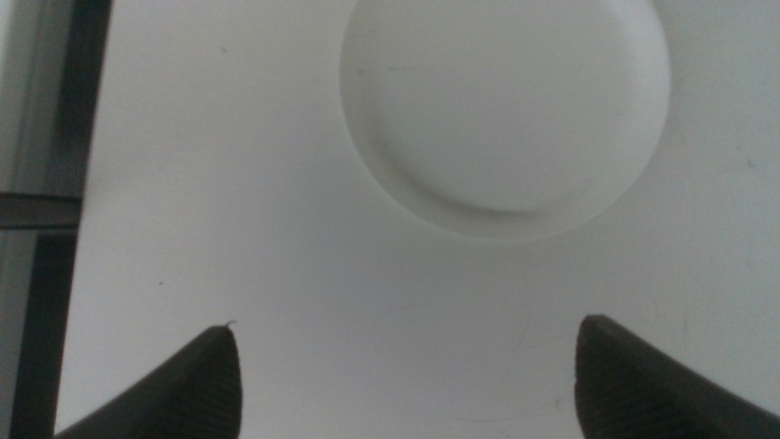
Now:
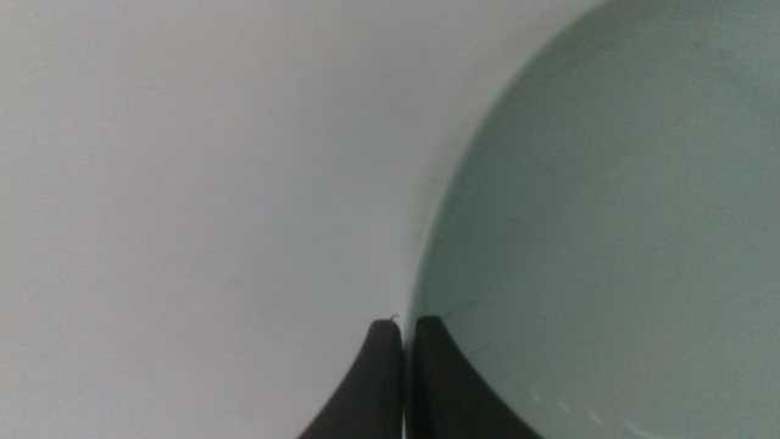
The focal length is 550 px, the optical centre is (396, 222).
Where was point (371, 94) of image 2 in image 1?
out of view
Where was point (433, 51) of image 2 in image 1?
out of view
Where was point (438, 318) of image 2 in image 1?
on the gripper
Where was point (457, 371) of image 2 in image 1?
on the gripper
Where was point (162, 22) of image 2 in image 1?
out of view
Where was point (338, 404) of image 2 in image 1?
on the gripper
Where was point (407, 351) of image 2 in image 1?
on the gripper
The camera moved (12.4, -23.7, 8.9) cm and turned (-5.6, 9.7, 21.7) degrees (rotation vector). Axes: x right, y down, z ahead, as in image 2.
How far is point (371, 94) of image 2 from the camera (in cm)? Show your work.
Match in image 1: out of view, so can't triangulate
Depth by eye: about 24.1 cm
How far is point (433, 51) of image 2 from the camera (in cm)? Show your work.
Match in image 1: out of view, so can't triangulate
Depth by eye: about 24.7 cm
